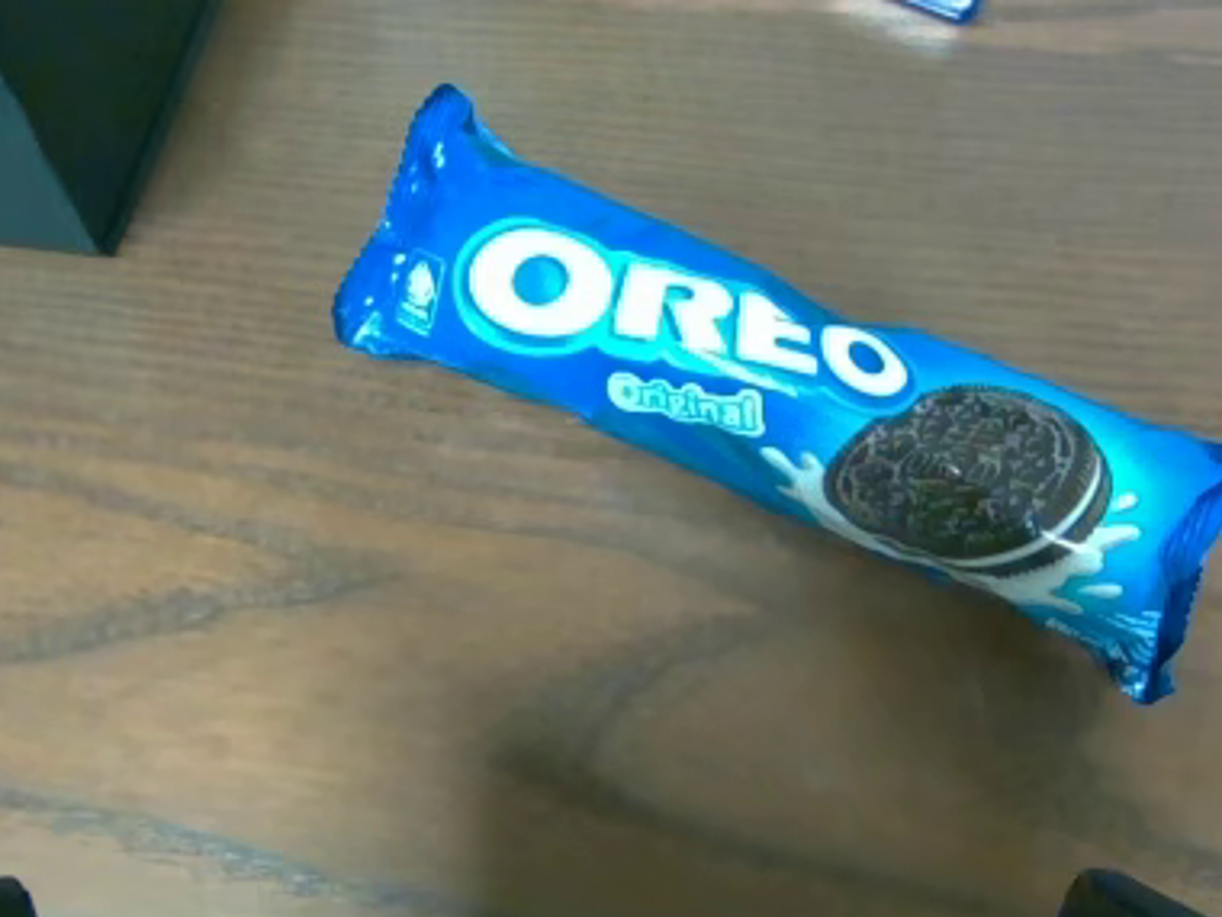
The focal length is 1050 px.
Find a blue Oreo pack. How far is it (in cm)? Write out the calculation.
Location: (802, 384)
Edge pixels: (387, 199), (1208, 555)
Size in pixels = sqrt((1208 - 387)^2 + (555 - 199)^2) = 895 px
Actual size ≈ 17.1 cm
Distance = focal length * actual size / size in pixels = 1050 * 17.1 / 895 = 20.1 cm
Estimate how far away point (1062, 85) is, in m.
0.278
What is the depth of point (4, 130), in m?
0.216
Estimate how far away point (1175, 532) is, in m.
0.182
